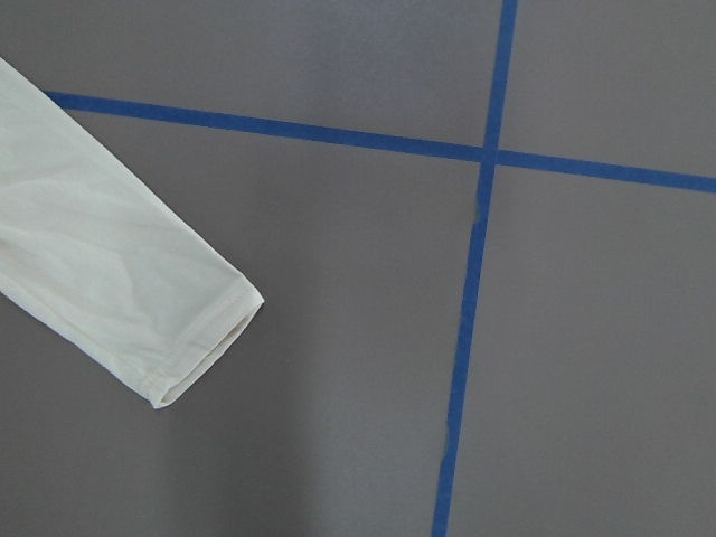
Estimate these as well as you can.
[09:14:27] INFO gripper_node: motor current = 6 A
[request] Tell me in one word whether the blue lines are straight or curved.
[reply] Straight
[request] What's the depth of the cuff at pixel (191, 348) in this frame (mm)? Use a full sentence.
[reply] The cuff at pixel (191, 348) lies at roughly 331mm from the camera.
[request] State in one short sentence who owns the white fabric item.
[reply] I can't tell from the photo who owns the white fabric item.
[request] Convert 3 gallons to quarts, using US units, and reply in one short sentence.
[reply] 3 US gallons is 12 US quarts.
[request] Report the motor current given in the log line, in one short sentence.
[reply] The motor current is 6 A.
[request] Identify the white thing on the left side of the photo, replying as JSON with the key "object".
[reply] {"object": "piece of fabric, possibly a sleeve"}
